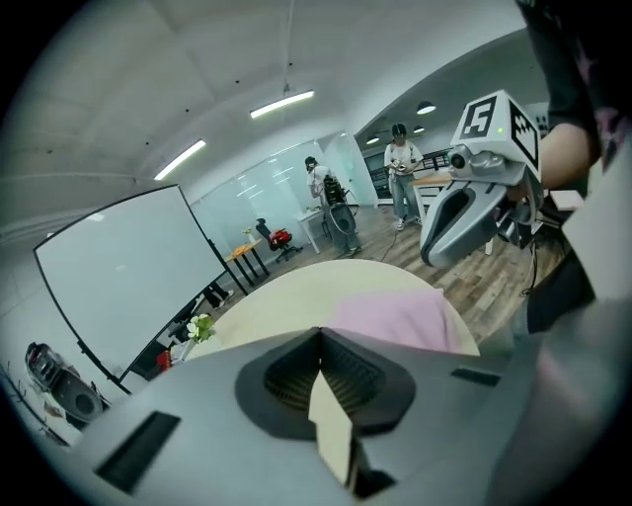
(1) From this vantage point, how far off is pixel <234, 341>?
Solution: 470 millimetres.
(2) Estimate depth: pixel <210, 210>.
Solution: 3208 millimetres.
(3) Of pixel <383, 326> and pixel <202, 348>, which is a longer way from the camera?
Solution: Pixel <202, 348>.
(4) Between pixel <383, 326> and pixel <202, 348>, what's the distance?
Solution: 702 millimetres.
(5) Let me know the depth of pixel <279, 203>.
Solution: 3542 millimetres.
(6) What is the distance between the camera and pixel <217, 267>?
Solution: 1160 millimetres.
